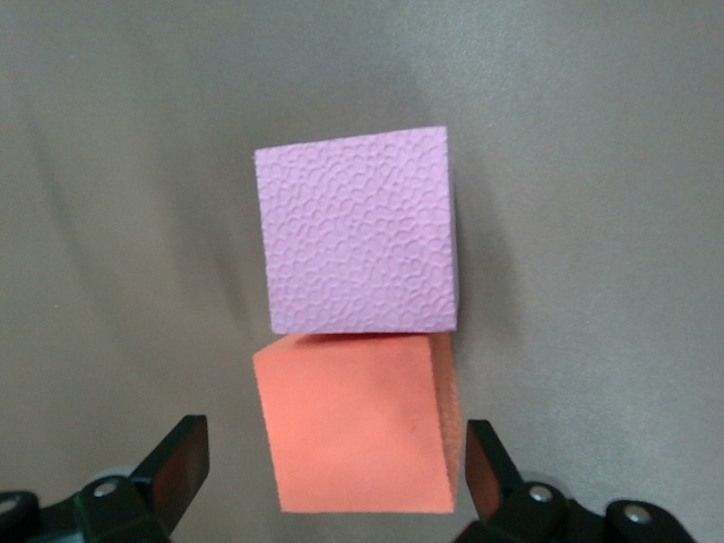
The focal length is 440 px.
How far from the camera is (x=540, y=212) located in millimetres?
179

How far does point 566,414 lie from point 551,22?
0.16 m

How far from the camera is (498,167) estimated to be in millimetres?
182

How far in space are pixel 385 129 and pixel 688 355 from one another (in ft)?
0.50

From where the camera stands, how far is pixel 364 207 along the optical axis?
0.13 m

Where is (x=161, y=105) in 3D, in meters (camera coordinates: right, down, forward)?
(-0.102, -0.085, 0.217)

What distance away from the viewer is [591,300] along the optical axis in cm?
17.8

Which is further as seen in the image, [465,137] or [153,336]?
[153,336]

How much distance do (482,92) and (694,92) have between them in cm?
7.7

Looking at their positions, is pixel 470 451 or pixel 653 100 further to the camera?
pixel 653 100

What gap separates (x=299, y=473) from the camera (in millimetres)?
153

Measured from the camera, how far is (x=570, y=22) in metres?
0.17

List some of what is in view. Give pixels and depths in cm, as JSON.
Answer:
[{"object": "red block", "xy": [356, 424], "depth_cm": 14.5}, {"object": "pink block", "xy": [360, 231], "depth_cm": 13.4}]

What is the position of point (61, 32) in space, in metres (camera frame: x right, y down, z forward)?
(-0.158, -0.127, 0.226)

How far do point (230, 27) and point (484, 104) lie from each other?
0.12 m

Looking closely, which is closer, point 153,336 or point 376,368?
point 376,368

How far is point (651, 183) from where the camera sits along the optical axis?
0.552 ft

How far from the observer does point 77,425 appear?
0.25 m
